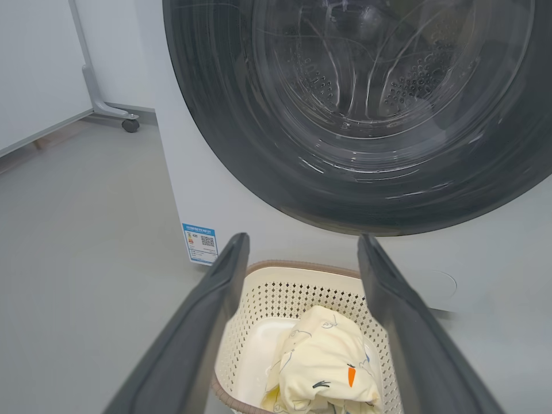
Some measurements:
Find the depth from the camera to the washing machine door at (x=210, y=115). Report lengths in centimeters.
35.1 cm.
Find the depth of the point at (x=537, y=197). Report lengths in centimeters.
33.7 cm.
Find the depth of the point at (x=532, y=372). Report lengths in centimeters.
44.8 cm.
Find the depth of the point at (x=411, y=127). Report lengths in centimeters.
35.5 cm.
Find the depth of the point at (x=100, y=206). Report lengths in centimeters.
78.5 cm.
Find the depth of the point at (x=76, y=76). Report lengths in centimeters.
103.2 cm.
